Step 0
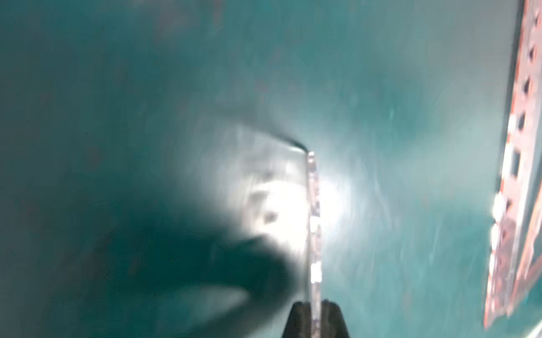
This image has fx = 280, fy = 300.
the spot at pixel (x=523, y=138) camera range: 14 centimeters
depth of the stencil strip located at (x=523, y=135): 14 centimeters
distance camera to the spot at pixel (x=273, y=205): 9 centimeters
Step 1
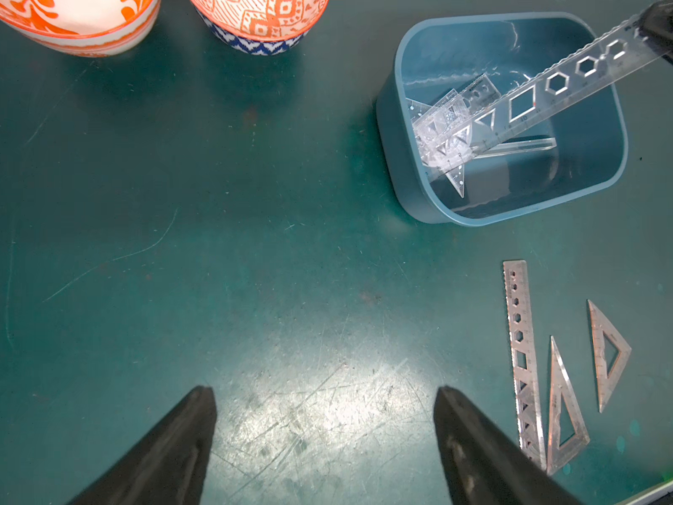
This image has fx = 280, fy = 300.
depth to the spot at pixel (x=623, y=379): 36 centimeters
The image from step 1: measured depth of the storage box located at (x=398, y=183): 27 centimeters
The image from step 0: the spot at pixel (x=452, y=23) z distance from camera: 10 centimeters
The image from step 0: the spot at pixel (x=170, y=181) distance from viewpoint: 8 centimeters
